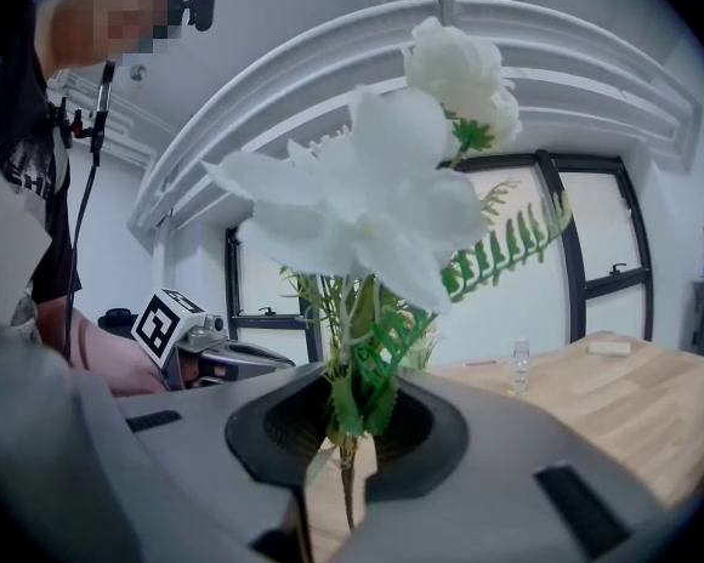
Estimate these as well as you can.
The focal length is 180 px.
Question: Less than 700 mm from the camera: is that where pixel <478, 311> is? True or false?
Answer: False

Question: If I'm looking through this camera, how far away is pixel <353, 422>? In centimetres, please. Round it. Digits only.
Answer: 7

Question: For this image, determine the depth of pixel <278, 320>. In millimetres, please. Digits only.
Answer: 1366

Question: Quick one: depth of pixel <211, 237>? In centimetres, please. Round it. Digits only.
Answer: 146

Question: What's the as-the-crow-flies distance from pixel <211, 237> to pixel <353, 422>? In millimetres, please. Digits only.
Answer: 1985

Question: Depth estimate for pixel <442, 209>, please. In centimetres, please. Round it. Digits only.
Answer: 6

